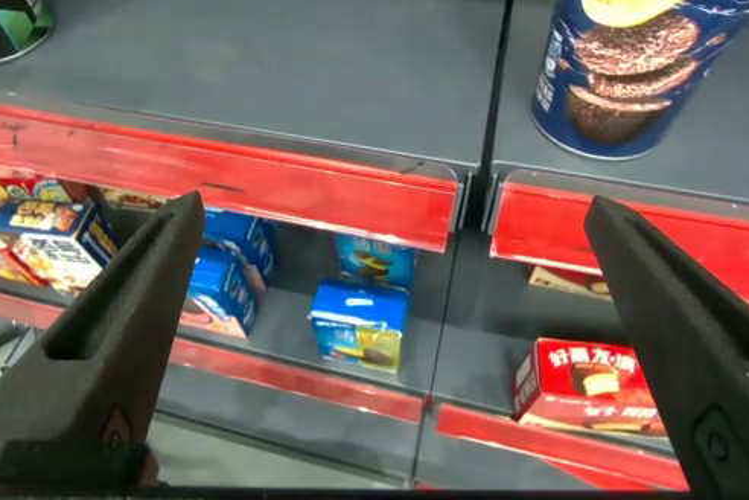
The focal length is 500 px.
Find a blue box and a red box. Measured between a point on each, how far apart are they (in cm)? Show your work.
Blue box: pixel (356, 316), depth ≈ 51.0 cm
Red box: pixel (580, 380), depth ≈ 48.4 cm
Offset in the image plane ≈ 22.4 cm
Depth offset = 51.0 - 48.4 = 2.6 cm
Total distance = sqrt(offset in the image plane^2 + depth offset^2) = sqrt(22.4^2 + 2.6^2) = 22.6 cm
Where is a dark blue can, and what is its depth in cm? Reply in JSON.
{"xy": [655, 6], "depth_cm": 19.2}
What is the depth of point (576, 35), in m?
0.22
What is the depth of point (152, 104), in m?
0.28
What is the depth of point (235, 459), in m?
1.22
